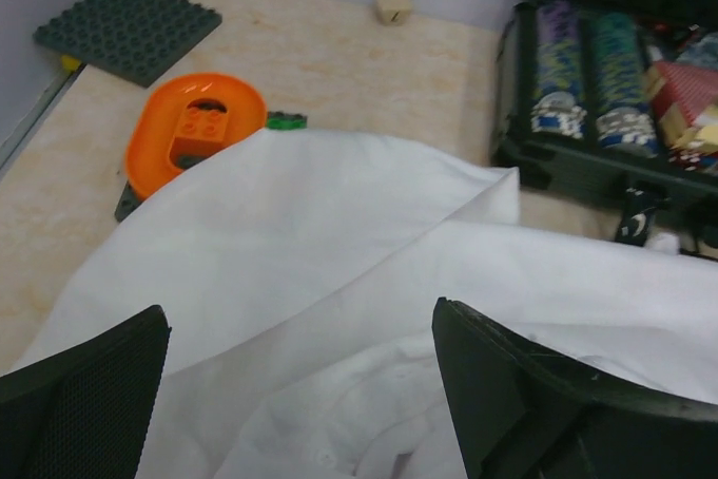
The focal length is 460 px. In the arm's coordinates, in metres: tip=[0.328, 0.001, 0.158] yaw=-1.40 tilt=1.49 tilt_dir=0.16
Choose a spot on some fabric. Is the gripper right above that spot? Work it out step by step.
Fabric: pixel (296, 250)
Spot straight below the gripper: (285, 409)
Offset right in the picture ≈ 0.005 m
Offset up in the picture ≈ 0.112 m
Picture right, in the arm's axes = (cos(yaw), sin(yaw)) = (cos(-1.40), sin(-1.40)) = (0.170, -0.985)
Picture up, in the arm's axes = (-sin(yaw), cos(yaw)) = (0.985, 0.170)
Move = offset right × picture right + offset up × picture up = 0.005 × (0.170, -0.985) + 0.112 × (0.985, 0.170) = (0.111, 0.014) m
Goal = tip + move = (0.328, 0.001) + (0.111, 0.014) = (0.439, 0.015) m
Distance to move = √(0.111² + 0.014²) = 0.112 m
Lined up (within 0.02 m)? 0.112 ≥ 0.02, so no
